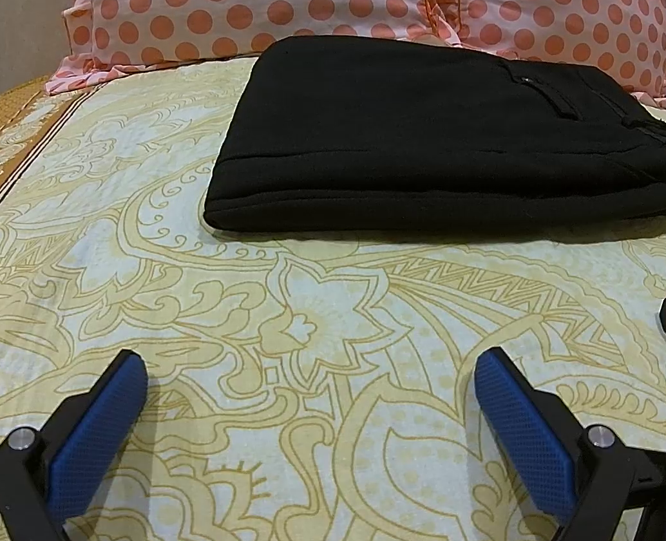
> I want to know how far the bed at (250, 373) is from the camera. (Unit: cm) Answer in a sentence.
The picture puts the bed at (250, 373) at a depth of 11.4 centimetres.
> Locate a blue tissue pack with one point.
I don't see any blue tissue pack in this image.
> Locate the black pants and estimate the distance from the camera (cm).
(449, 141), 18.8 centimetres
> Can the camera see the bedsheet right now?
yep
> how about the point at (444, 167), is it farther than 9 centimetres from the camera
yep
